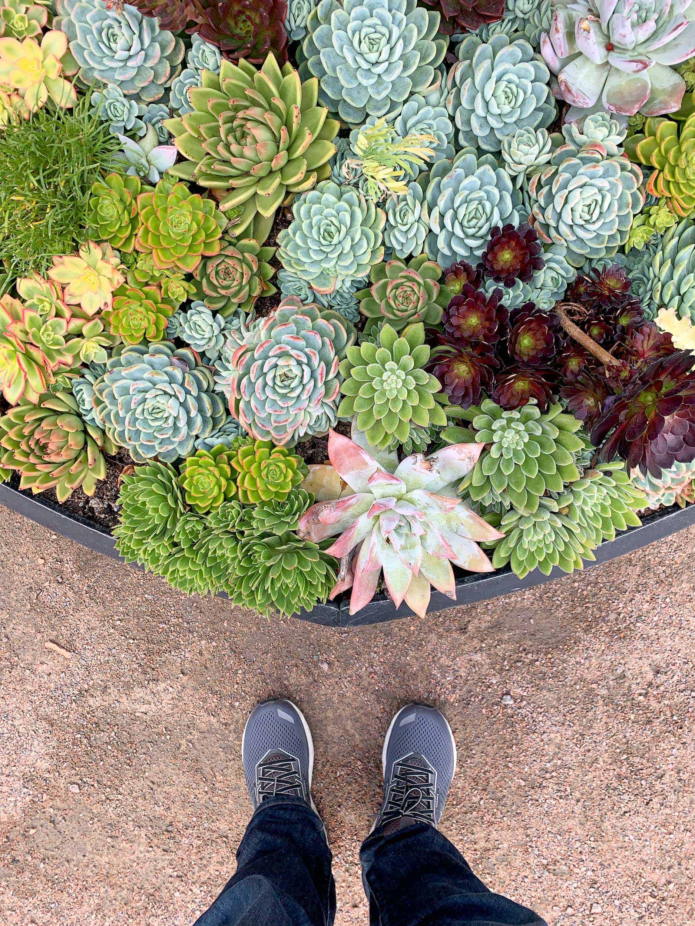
[request] Quick check: the spiky green succulent at column 254, row 139 wider than 10 centimeters? Answer yes or no.
[reply] yes
[request] What's the light green succulent cluster at column 390, row 387's width, in centimeters? Just the number.
[reply] 14.5
[request] Find the true width of the rosette with pointed leaves at column 399, row 523. Answer in centimeters. Just the number.
[reply] 21.6
